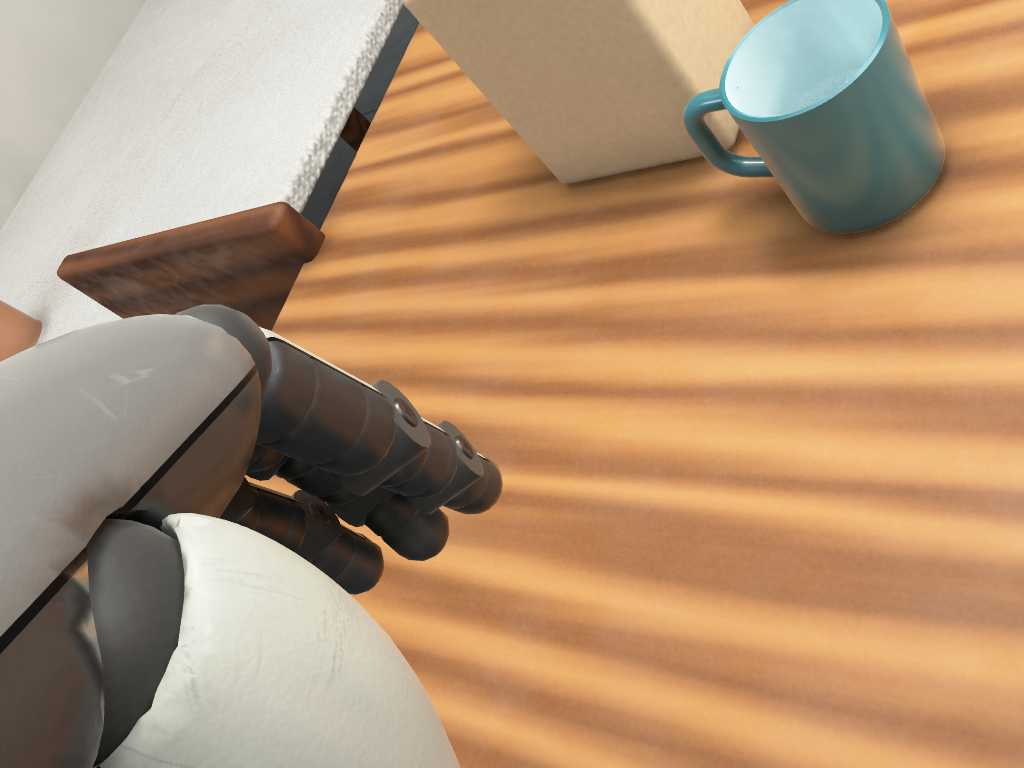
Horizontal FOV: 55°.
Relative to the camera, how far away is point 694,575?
0.45m

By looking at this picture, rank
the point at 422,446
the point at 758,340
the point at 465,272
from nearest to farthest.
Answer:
the point at 422,446
the point at 758,340
the point at 465,272

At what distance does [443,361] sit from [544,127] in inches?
6.36

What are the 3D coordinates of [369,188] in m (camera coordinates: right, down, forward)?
(-0.120, -0.164, 0.826)

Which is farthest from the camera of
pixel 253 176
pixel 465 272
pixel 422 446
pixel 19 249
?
pixel 19 249

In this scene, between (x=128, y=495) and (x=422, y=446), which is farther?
(x=422, y=446)

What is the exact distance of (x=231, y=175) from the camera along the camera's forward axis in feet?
4.79

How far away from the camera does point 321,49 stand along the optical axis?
150.0 cm

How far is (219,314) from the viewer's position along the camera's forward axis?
0.12m

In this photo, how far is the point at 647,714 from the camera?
0.42 metres

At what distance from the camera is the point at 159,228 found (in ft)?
5.01

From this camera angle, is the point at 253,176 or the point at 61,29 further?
the point at 61,29

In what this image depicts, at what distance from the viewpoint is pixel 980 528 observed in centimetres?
38.0

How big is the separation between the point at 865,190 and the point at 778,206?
7.5 centimetres

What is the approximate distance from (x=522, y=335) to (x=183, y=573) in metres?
0.53

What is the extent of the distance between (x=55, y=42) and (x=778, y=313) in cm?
251.8

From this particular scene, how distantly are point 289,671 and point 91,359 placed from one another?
0.04 metres

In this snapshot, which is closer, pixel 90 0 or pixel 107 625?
pixel 107 625

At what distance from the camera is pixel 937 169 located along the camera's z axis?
1.543 feet

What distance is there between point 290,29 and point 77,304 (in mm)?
569

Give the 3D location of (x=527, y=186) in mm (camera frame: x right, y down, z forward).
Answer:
(11, -138, 686)

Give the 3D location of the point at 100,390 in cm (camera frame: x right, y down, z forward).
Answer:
(-3.6, 0.1, 8.5)

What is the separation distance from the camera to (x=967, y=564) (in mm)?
376
